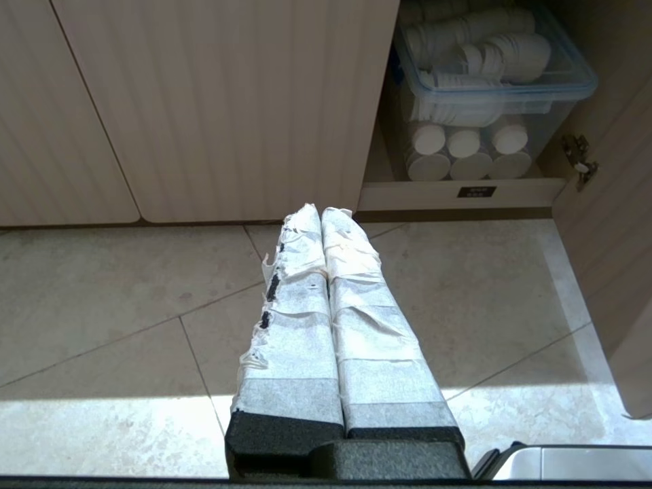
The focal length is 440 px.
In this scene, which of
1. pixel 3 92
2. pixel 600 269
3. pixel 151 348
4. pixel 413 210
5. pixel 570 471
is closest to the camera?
pixel 570 471

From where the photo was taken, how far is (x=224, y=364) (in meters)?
0.76

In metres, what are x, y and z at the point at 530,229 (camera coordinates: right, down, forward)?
(0.434, -0.030, 0.992)

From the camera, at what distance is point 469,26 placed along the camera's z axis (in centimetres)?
88.2

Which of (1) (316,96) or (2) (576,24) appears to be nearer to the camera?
(1) (316,96)

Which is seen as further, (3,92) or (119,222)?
(119,222)

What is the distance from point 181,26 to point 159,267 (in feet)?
1.56

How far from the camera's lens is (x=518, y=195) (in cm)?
92.9

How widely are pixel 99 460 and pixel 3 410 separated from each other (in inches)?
7.57

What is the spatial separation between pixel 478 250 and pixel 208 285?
555 millimetres

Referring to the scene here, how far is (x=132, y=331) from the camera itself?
2.547 ft

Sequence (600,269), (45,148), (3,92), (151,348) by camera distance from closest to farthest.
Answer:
1. (3,92)
2. (45,148)
3. (151,348)
4. (600,269)

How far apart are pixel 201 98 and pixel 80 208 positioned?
367mm

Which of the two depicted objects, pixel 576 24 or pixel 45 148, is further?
pixel 576 24

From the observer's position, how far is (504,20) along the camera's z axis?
900 mm

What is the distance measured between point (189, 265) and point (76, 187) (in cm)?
25.3

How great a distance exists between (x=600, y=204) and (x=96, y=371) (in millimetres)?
931

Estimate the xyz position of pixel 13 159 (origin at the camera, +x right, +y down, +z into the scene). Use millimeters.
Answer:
(-523, -143, 693)

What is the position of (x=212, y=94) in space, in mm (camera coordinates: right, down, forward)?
(-165, -219, 634)

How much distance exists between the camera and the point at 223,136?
2.299 feet

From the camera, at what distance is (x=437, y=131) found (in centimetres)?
82.6

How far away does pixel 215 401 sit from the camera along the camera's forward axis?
2.359ft

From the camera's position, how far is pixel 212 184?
790mm
